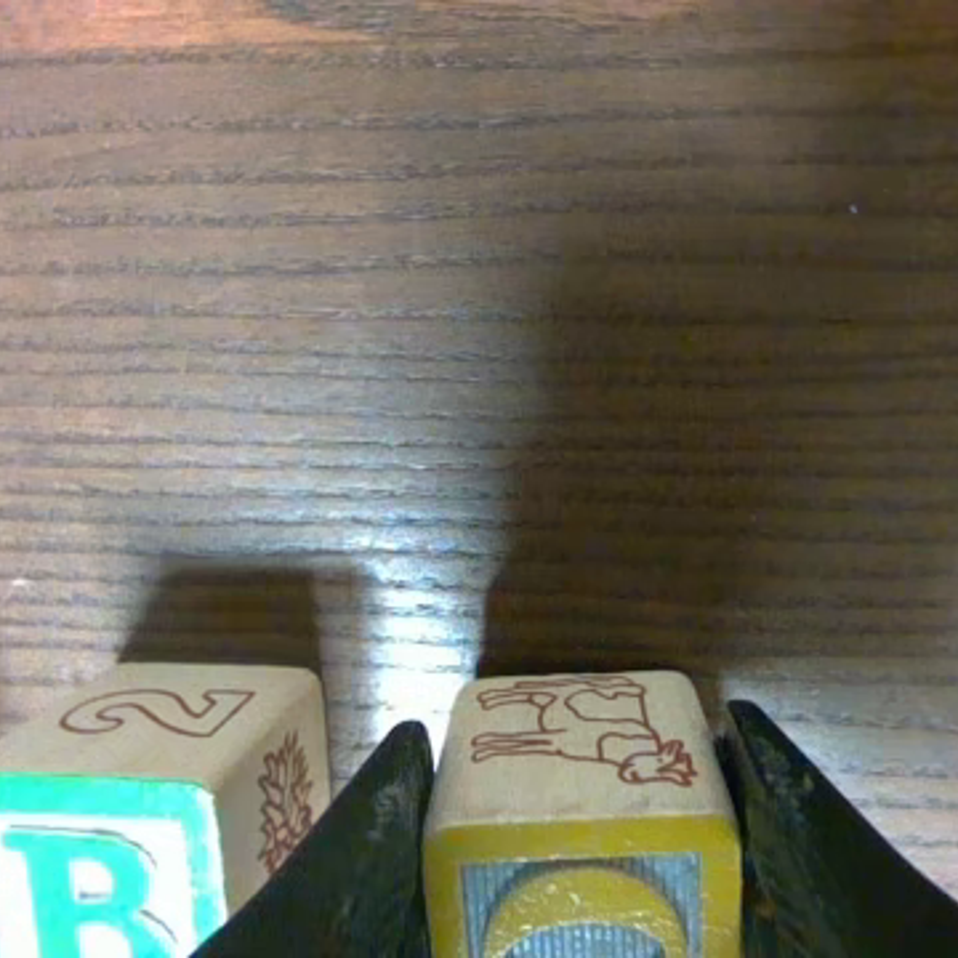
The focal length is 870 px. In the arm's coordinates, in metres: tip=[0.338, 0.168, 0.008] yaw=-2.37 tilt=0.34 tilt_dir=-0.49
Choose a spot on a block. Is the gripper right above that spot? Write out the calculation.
Block: pixel (578, 836)
Where the gripper would land: (554, 792)
Gap right in the picture ≈ 0.004 m
Gap up in the picture ≈ 0.003 m
Picture right, in the arm's axes = (cos(yaw), sin(yaw)) = (cos(-2.37), sin(-2.37)) = (-0.717, -0.697)
Picture up, in the arm's axes = (-sin(yaw), cos(yaw)) = (0.697, -0.717)
Move = gap right · picture right + gap up · picture up = 0.004 · (-0.717, -0.697) + 0.003 · (0.697, -0.717) = (-0.001, -0.005) m
New position = tip + move = (0.338, 0.168) + (-0.001, -0.005) = (0.337, 0.163) m
Length of the move = √((-0.001)² + (-0.005)²) = 0.005 m
Lined up (within 0.02 m)? 0.005 < 0.02, so yes
